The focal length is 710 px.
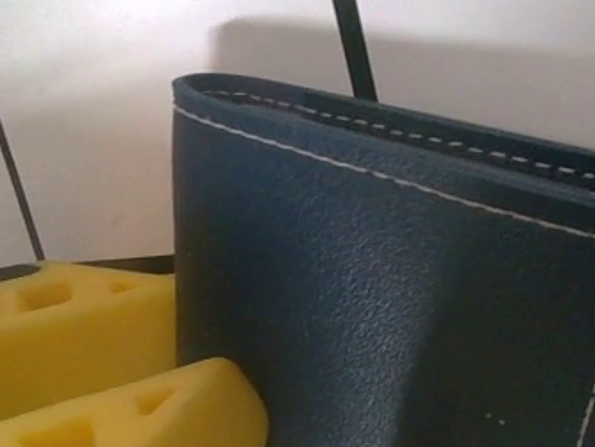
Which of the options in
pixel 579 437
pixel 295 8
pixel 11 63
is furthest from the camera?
pixel 11 63

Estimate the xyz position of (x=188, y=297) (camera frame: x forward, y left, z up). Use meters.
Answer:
(0.121, 0.018, -0.013)

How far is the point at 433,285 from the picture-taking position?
8.8 centimetres

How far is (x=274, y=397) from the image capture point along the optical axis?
110 millimetres

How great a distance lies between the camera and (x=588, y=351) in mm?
78

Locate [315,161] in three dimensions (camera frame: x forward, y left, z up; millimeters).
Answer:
(95, -2, 8)

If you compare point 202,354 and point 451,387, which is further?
point 202,354

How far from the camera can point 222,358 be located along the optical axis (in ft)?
0.37

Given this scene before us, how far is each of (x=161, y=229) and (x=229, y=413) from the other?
0.154 ft

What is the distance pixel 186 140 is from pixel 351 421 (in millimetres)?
49

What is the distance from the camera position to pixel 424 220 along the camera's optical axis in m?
0.09

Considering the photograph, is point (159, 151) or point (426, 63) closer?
point (426, 63)

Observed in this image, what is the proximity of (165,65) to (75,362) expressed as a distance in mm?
56

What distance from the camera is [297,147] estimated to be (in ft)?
0.32

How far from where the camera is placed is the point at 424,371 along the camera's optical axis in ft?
0.30

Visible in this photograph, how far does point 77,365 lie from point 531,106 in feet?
0.30

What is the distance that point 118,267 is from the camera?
6.03 inches

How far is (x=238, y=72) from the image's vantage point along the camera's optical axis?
117mm

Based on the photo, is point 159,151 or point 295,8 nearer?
point 295,8

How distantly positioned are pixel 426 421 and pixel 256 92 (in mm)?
54

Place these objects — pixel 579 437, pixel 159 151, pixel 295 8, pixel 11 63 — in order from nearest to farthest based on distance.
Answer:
pixel 579 437
pixel 295 8
pixel 159 151
pixel 11 63

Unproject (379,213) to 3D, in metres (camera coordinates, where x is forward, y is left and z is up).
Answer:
(0.090, -0.011, 0.001)

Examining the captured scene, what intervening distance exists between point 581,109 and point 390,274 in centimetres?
3.1
